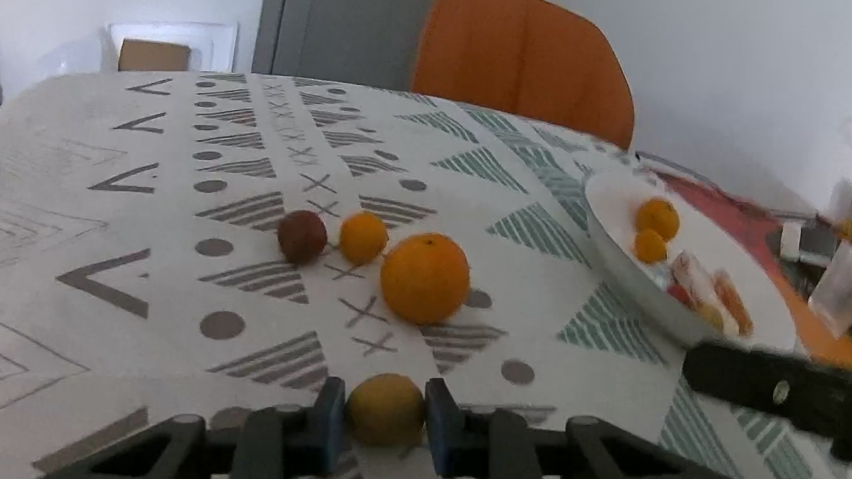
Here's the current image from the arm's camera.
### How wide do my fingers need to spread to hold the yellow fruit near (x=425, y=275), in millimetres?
about 39 millimetres

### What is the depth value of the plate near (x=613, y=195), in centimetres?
about 33.3 centimetres

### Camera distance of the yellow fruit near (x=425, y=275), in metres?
about 0.198 metres

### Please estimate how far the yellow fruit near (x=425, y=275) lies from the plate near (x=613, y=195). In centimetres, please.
about 22.0 centimetres

